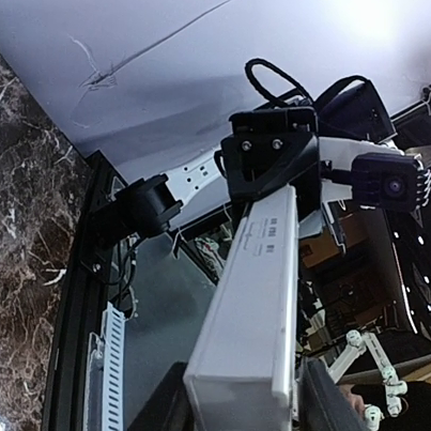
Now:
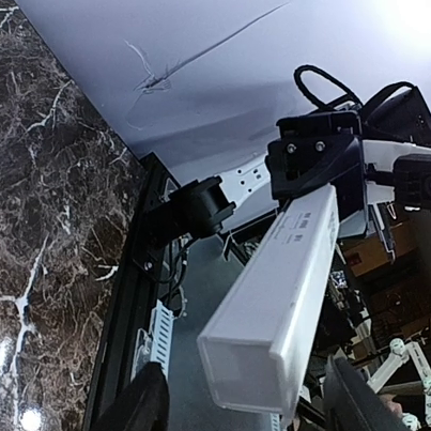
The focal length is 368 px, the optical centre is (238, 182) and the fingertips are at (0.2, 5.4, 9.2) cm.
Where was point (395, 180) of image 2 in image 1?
[353, 179]
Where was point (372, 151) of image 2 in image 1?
[328, 148]
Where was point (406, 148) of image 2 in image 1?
[364, 146]
